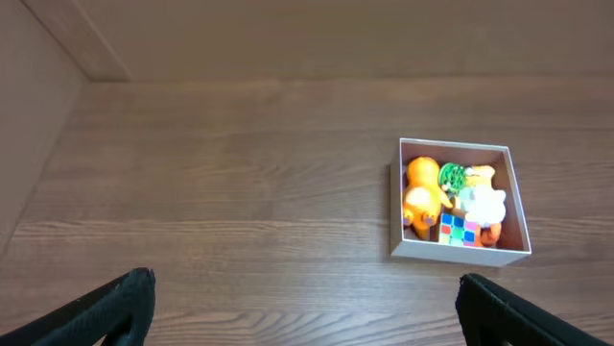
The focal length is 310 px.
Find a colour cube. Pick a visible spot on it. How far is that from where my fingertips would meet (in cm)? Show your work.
Where the fingertips would meet: at (305, 284), depth: about 9.5 cm
Colour cube: at (457, 230), depth: about 51.5 cm
Forward = object depth - fingertip depth = 51.5 - 9.5 = 42.0 cm
Right of the fingertips: about 24.7 cm
Down from the fingertips: about 5.9 cm
Total distance = sqrt(forward^2 + right^2 + down^2) = sqrt(42.0^2 + 24.7^2 + 5.9^2) = 49.1 cm
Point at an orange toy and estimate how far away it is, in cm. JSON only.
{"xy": [425, 197], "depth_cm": 53.2}
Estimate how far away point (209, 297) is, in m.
0.529
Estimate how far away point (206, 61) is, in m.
0.731
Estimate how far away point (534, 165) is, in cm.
63.5
